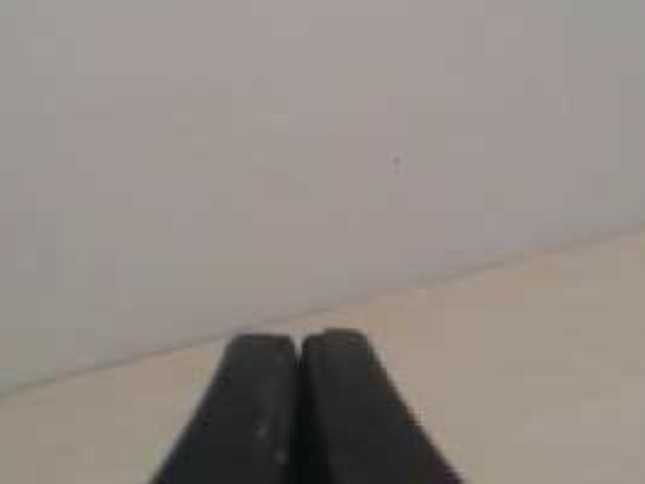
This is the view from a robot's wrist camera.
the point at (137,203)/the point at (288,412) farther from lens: the point at (137,203)
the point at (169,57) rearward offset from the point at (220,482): 54 centimetres
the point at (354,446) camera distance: 10 centimetres
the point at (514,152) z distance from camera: 69 centimetres
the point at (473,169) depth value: 69 centimetres
